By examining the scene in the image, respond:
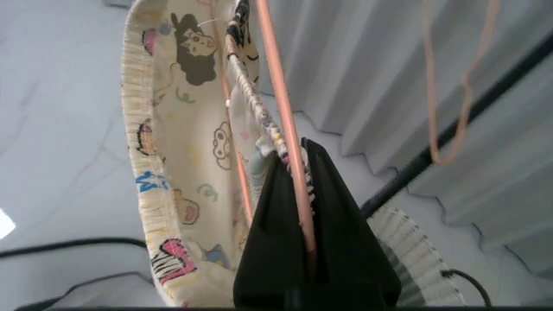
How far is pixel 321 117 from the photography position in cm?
146.2

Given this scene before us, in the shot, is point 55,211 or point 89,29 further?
point 89,29

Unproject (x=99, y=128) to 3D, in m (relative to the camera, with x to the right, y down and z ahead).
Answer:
(-0.804, -0.126, 1.267)

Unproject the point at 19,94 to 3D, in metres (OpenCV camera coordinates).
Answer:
(-1.188, -0.284, 1.276)

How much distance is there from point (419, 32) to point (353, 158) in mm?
679

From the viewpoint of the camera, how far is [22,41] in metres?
1.455

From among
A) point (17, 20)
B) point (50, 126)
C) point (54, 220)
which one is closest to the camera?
point (54, 220)

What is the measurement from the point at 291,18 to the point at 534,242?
4.956 ft

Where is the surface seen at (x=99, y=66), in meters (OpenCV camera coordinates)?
(-0.937, -0.479, 1.473)

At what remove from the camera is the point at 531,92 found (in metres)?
0.921

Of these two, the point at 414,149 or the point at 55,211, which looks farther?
the point at 414,149

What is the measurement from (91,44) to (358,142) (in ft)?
5.102

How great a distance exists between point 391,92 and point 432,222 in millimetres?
694

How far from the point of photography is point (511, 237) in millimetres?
1259

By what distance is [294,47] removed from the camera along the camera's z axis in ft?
4.307

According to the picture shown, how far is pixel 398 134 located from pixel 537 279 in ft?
3.164

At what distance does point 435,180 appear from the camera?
1.300 metres

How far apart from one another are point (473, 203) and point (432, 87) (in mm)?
604

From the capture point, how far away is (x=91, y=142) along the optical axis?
122.0cm

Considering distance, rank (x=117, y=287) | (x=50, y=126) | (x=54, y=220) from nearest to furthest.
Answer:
(x=117, y=287), (x=54, y=220), (x=50, y=126)

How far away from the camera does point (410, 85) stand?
42.45 inches

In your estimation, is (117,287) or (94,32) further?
(94,32)

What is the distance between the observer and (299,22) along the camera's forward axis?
4.040 ft
